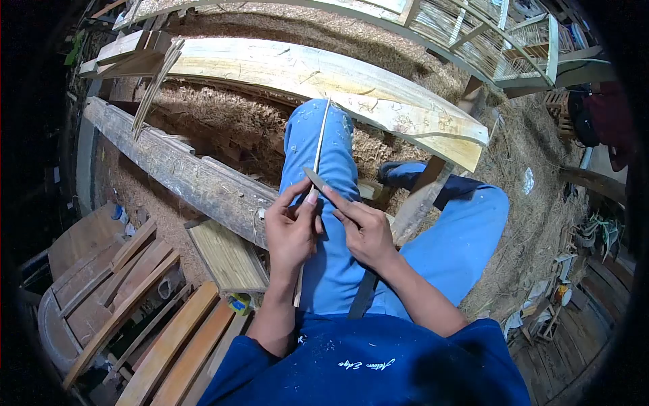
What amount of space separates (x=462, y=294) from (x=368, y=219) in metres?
0.339

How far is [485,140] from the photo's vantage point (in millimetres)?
336

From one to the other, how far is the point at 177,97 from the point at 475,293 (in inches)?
88.25

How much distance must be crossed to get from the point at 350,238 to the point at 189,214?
1.213m

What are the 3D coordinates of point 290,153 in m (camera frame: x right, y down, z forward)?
(-0.058, -0.088, 0.340)

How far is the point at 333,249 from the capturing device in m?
0.329

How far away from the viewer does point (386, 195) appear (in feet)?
2.862

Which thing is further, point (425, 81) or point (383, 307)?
point (425, 81)

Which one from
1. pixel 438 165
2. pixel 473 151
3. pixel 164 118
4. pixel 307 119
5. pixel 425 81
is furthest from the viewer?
pixel 164 118

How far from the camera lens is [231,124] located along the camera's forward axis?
31.47 inches

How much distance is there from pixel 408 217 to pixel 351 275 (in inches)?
10.39

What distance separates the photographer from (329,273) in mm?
334

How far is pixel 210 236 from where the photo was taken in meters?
0.827

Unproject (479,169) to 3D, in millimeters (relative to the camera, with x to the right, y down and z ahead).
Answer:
(812, -193, 860)

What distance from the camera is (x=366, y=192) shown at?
0.887m

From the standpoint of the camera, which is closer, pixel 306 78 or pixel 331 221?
pixel 331 221

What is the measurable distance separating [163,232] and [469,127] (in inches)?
71.47

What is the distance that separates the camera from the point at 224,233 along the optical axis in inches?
31.54

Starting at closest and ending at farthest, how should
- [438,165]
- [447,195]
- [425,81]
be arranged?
[438,165] < [447,195] < [425,81]

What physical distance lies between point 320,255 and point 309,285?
6.3cm

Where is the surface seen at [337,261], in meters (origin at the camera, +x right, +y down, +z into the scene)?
(0.019, 0.091, 0.333)

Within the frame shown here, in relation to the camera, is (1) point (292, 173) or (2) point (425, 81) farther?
(2) point (425, 81)

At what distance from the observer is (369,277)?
1.138 feet
